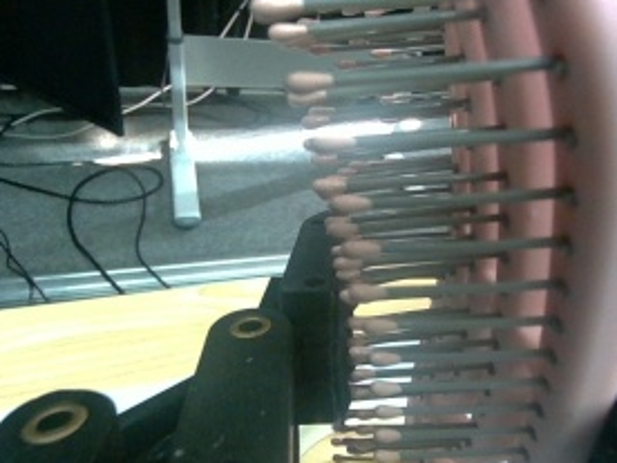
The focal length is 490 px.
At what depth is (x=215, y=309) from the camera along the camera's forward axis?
1.244ft

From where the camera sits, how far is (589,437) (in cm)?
6.2

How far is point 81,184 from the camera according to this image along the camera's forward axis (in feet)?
4.829

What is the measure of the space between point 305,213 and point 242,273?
1.025 feet

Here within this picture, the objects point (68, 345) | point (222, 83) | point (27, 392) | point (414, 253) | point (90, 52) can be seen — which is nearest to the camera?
point (414, 253)

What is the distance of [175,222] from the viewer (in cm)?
136.7

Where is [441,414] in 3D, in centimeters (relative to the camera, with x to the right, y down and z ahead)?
(2.1, 2.9, 7.3)

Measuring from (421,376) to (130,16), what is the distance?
1.673 metres

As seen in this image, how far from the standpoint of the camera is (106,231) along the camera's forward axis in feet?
4.365

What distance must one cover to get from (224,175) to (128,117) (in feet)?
1.542

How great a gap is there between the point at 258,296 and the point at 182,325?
6.1cm

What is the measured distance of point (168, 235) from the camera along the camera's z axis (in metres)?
1.341

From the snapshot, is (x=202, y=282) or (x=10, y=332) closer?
(x=10, y=332)

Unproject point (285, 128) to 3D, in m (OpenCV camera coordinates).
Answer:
(-0.084, -0.388, 1.863)

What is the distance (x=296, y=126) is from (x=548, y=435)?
1883mm

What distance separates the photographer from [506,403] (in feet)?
0.213

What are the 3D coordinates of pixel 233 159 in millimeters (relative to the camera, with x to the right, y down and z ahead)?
(-244, -238, 1660)

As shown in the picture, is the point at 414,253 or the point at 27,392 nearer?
the point at 414,253

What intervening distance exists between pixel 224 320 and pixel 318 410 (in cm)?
2.4

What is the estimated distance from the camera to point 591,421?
0.060 meters

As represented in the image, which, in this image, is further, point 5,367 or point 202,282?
point 202,282

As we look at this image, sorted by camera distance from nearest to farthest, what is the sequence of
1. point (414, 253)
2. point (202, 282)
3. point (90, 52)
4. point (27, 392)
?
point (414, 253) → point (27, 392) → point (202, 282) → point (90, 52)

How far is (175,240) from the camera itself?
133.4 cm
